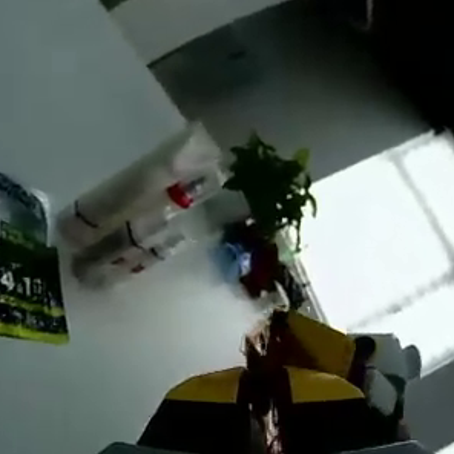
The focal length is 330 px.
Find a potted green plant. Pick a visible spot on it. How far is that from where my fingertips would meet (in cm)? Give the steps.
Where the fingertips would meet: at (250, 355), depth ~ 12.4 cm
Potted green plant: at (273, 183), depth ~ 106.4 cm
Forward = object depth - fingertip depth = 106.4 - 12.4 = 94.0 cm
Right of the fingertips ~ 5.8 cm
Down from the fingertips ~ -20.6 cm
Total distance = sqrt(forward**2 + right**2 + down**2) = sqrt(94.0**2 + 5.8**2 + (-20.6)**2) = 96.4 cm
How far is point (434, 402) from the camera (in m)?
1.897
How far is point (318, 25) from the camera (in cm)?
300.1
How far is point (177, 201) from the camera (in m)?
0.337
